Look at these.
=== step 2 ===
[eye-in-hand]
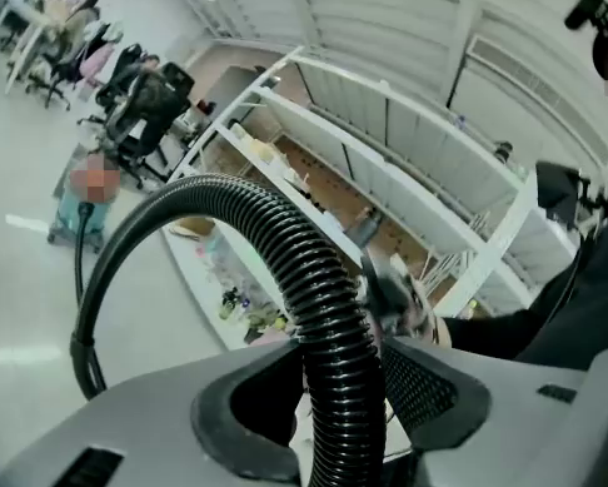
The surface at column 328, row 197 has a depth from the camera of 168 cm.
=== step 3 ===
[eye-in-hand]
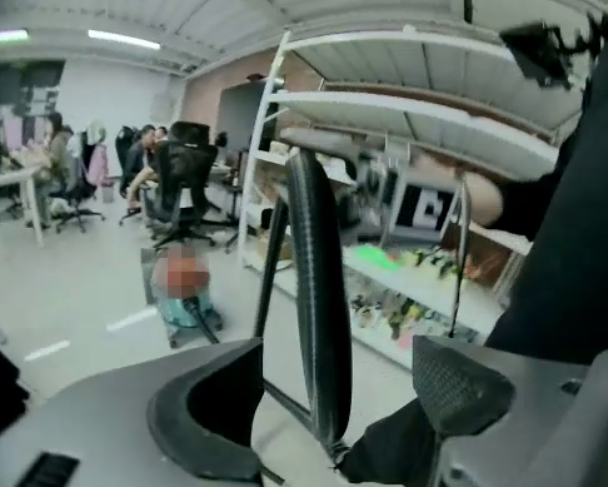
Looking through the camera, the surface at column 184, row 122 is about 121 cm away.
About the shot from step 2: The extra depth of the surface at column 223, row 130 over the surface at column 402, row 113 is 37 cm.
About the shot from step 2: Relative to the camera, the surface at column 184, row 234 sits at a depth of 148 cm.
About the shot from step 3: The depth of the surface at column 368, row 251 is 102 cm.
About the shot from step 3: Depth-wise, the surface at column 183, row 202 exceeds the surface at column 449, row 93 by 61 cm.
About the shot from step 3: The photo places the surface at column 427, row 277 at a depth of 98 cm.
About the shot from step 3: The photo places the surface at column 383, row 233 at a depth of 16 cm.
